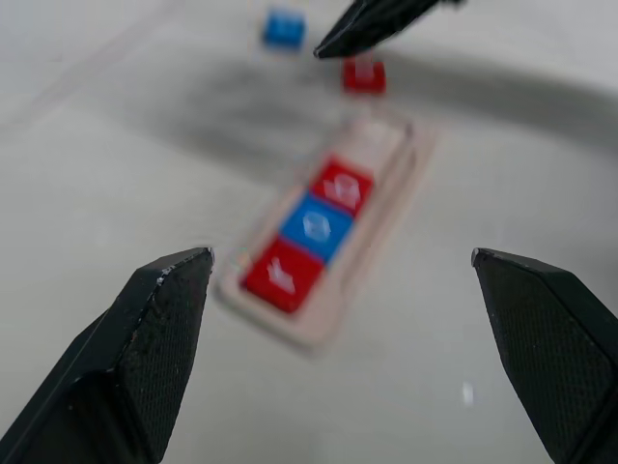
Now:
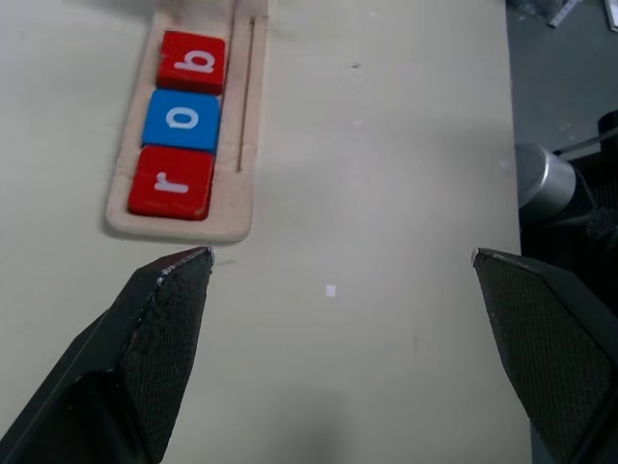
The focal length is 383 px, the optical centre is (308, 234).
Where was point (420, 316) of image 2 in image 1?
hidden
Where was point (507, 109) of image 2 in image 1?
out of view
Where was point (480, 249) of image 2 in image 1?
on the gripper
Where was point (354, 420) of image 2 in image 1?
out of view
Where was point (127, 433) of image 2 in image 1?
on the gripper
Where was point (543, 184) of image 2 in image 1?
out of view
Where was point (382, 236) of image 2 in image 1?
hidden
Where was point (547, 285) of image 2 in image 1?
on the gripper
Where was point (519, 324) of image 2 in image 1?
on the gripper
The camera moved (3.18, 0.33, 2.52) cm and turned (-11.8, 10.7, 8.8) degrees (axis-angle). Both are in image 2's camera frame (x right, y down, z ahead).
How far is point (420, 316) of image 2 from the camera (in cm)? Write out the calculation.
Same point in image 1: hidden, so can't triangulate
Estimated depth ≈ 16.5 cm
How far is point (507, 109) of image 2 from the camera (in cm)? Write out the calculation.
Same point in image 1: out of view, so can't triangulate
Estimated depth ≈ 23.1 cm
